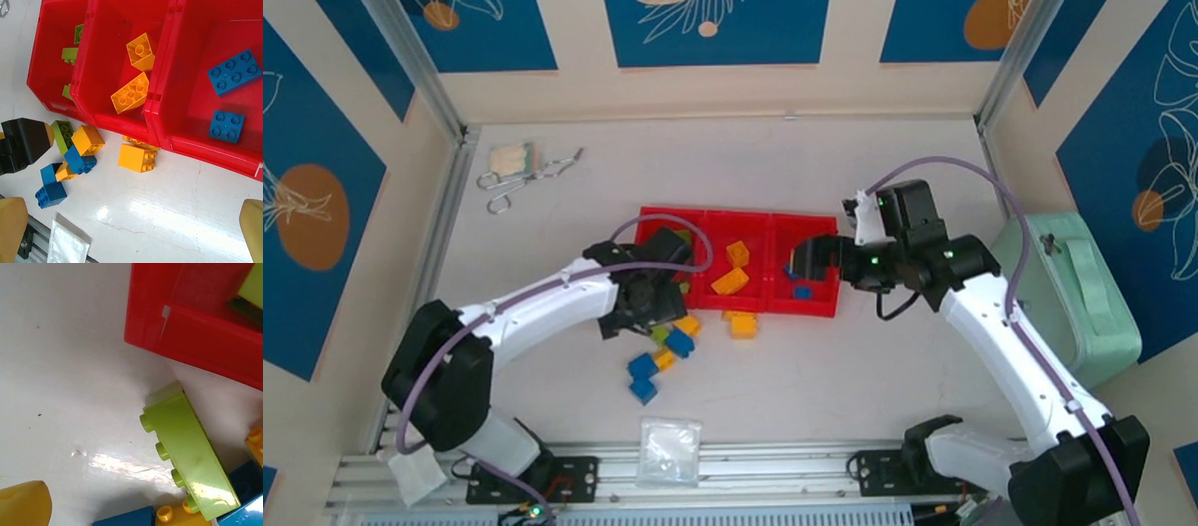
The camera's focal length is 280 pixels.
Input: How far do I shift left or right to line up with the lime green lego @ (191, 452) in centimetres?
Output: right: 0.9 centimetres
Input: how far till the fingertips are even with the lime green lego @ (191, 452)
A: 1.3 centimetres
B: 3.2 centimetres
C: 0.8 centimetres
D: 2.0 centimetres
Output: B
